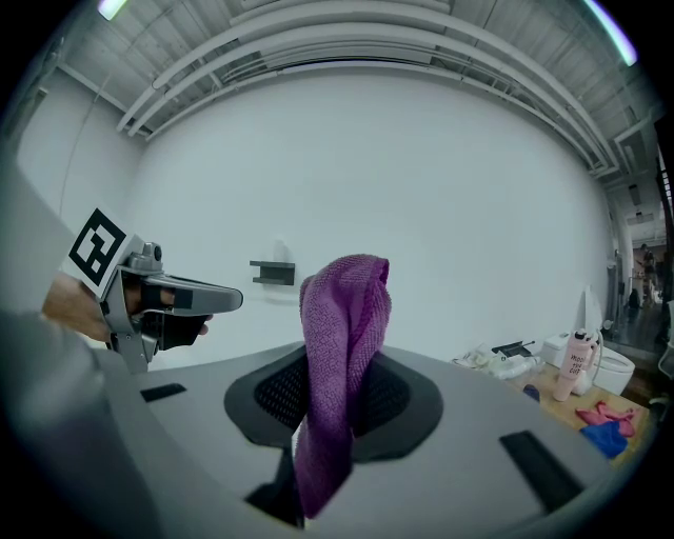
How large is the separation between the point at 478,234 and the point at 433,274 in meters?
0.308

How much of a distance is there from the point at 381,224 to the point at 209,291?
0.607 m

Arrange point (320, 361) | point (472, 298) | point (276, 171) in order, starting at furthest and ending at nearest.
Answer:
point (276, 171) → point (472, 298) → point (320, 361)

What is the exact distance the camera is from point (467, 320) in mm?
577

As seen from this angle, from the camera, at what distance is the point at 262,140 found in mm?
683

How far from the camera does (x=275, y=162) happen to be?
668mm

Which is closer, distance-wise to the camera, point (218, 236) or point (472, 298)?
point (472, 298)

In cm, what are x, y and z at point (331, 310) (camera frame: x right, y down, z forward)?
(-0.3, 2.2, 8.0)

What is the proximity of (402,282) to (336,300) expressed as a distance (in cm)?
58.8

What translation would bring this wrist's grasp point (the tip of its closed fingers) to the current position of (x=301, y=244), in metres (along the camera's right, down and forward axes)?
(-0.141, -0.146, 0.537)

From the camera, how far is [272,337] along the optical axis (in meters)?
0.645

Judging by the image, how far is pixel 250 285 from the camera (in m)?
0.660

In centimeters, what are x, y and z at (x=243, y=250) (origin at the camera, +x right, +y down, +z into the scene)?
(-42.8, -7.9, 66.5)

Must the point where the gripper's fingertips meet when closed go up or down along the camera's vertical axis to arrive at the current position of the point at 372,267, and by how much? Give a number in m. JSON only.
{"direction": "up", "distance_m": 0.053}

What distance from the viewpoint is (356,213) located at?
24.76 inches

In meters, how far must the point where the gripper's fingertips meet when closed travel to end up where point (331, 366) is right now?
0.039

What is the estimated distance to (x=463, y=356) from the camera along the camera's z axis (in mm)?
561

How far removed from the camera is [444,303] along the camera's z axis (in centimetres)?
58.9

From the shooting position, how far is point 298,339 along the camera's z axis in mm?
634

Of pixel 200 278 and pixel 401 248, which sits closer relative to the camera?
pixel 401 248

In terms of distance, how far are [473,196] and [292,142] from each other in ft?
3.026

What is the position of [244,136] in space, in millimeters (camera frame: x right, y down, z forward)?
(-543, -769, 698)

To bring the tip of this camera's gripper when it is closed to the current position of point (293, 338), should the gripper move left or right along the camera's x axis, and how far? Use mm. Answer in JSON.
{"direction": "left", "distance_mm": 183}

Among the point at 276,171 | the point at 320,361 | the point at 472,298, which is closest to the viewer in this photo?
the point at 320,361

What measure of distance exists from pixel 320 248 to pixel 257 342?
0.518m

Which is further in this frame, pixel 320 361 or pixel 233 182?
pixel 233 182

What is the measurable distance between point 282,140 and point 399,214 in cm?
69.5
